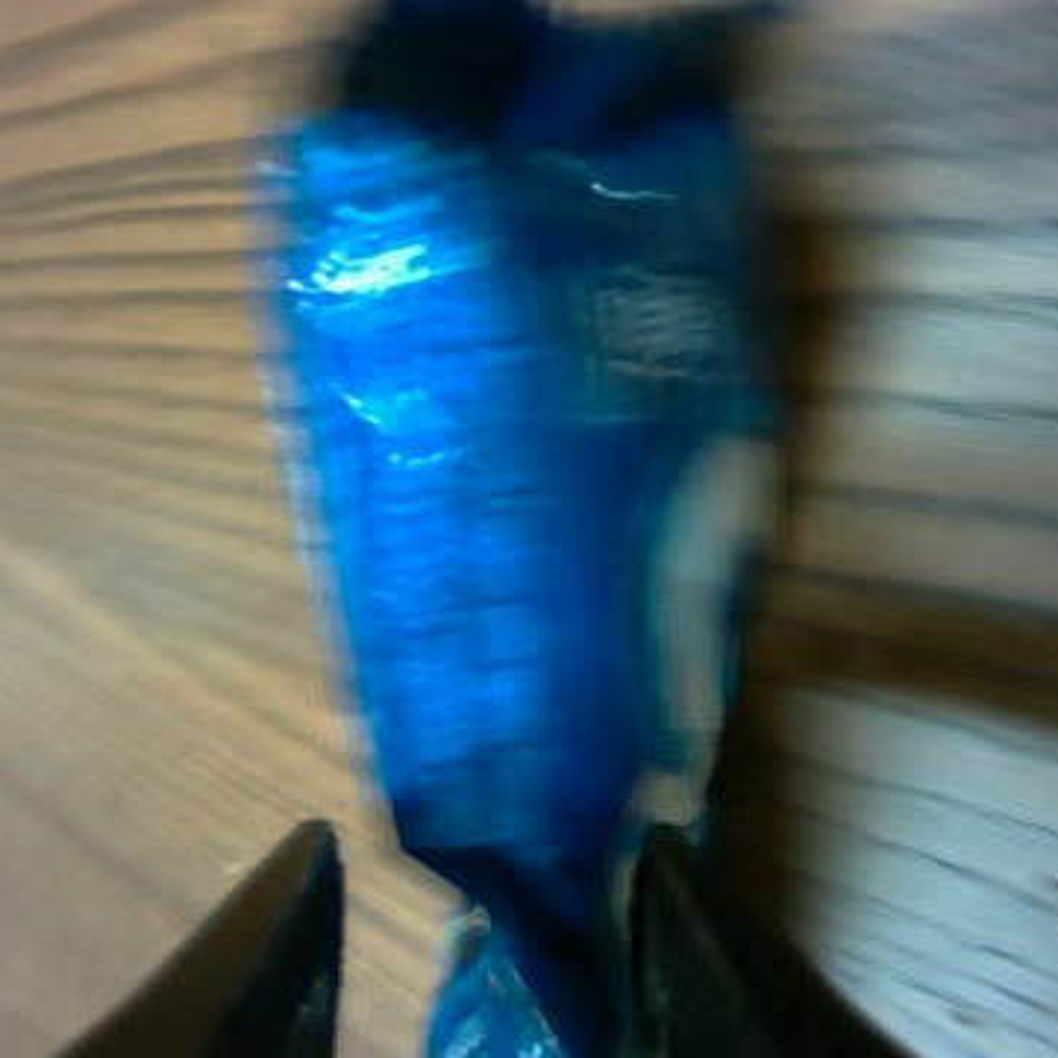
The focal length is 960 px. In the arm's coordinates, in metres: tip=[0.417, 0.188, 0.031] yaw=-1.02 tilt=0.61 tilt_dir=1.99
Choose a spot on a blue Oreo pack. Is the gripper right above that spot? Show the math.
Blue Oreo pack: at (527, 424)
Spot straight below the gripper: (480, 874)
Offset right in the picture ≈ 0.002 m
Offset up in the picture ≈ 0.046 m
Picture right, in the arm's axes = (cos(yaw), sin(yaw)) = (cos(-1.02), sin(-1.02)) = (0.523, -0.852)
Picture up, in the arm's axes = (-sin(yaw), cos(yaw)) = (0.852, 0.523)
Move = offset right · picture right + offset up · picture up = 0.002 · (0.523, -0.852) + 0.046 · (0.852, 0.523) = (0.040, 0.022) m
New position = tip + move = (0.417, 0.188) + (0.040, 0.022) = (0.457, 0.210) m
Distance to move = √(0.040² + 0.022²) = 0.046 m
Lined up (within 0.02 m)? 0.046 ≥ 0.02, so no
